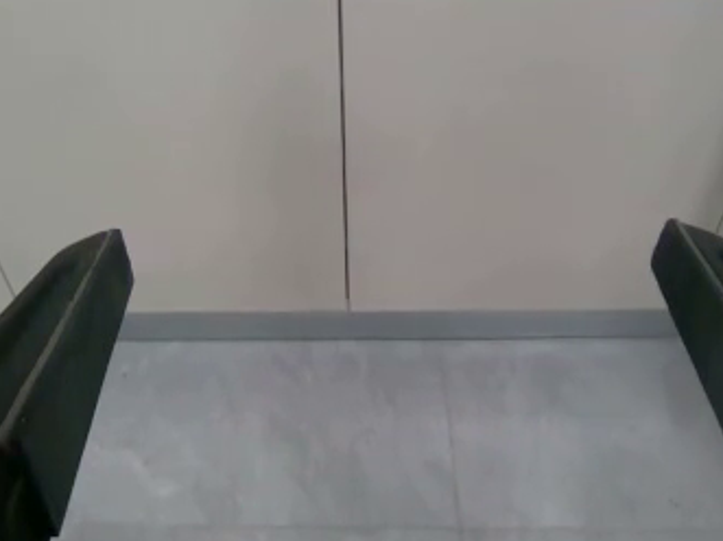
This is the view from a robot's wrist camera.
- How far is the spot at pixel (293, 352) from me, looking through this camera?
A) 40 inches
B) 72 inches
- A
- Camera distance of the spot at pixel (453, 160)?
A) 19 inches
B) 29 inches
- B
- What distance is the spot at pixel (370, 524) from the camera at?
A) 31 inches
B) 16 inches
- A
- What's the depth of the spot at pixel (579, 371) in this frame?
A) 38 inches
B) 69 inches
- A
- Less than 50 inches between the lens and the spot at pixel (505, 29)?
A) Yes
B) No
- A
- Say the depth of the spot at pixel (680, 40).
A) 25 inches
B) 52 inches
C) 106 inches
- A
